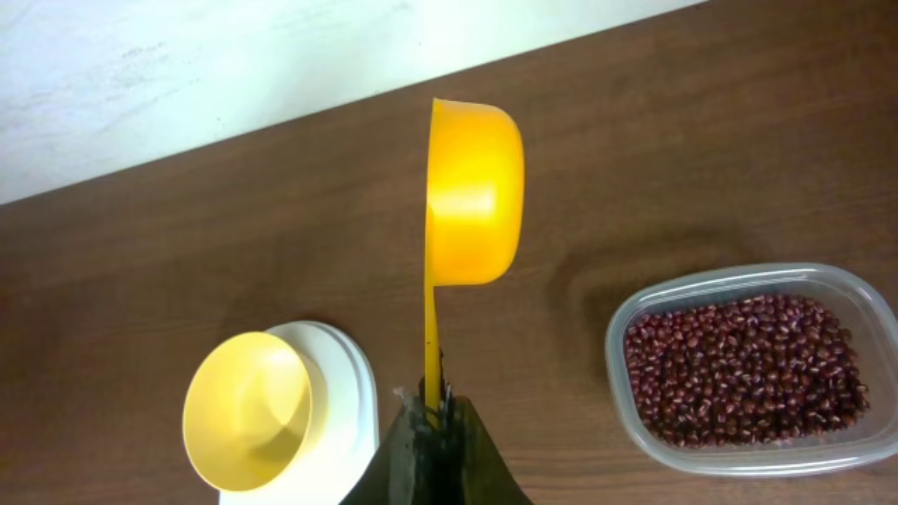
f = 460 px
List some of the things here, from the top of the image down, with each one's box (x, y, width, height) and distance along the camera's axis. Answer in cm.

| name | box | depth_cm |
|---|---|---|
| clear plastic container | [606, 264, 292, 213] | 25.5 |
| yellow cup | [182, 332, 144, 160] | 40.0 |

